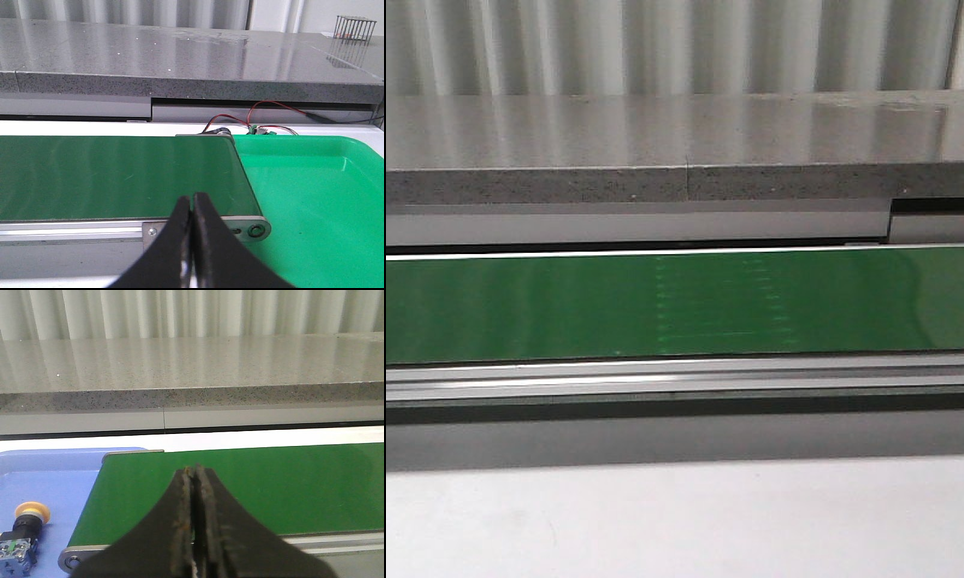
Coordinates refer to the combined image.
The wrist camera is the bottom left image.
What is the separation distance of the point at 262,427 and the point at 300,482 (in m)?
0.251

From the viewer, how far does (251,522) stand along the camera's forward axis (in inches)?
2.91

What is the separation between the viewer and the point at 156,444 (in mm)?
510

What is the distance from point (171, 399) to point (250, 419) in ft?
0.494

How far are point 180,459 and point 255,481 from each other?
9.3 cm

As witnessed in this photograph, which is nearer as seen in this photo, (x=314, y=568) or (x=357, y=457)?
(x=314, y=568)

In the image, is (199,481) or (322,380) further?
(322,380)

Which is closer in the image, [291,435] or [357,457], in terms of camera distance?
[357,457]

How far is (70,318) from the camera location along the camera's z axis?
0.934 meters

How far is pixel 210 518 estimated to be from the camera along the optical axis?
2.97 inches

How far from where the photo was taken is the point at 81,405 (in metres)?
0.510

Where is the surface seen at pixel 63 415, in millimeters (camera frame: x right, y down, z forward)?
(-224, -11, 518)

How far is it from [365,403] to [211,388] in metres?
0.279

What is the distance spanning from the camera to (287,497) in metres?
0.295

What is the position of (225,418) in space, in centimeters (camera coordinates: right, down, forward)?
(6.1, -0.7, 54.4)

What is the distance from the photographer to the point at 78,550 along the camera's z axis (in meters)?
0.238

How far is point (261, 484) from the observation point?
31.4 centimetres
